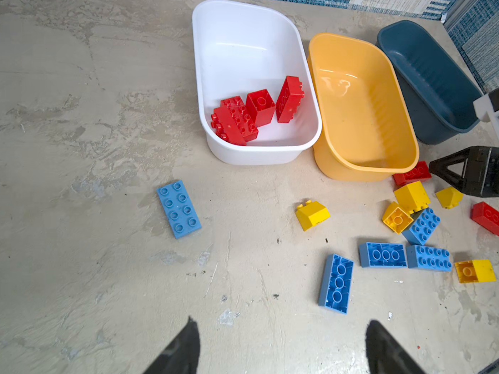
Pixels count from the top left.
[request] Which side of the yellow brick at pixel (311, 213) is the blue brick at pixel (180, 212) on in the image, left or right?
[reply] left
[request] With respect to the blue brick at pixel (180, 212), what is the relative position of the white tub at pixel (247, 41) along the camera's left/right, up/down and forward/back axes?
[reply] 2.5 inches to the right, then 10.6 inches up, then 4.8 inches forward
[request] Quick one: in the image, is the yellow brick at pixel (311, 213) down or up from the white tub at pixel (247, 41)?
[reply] down
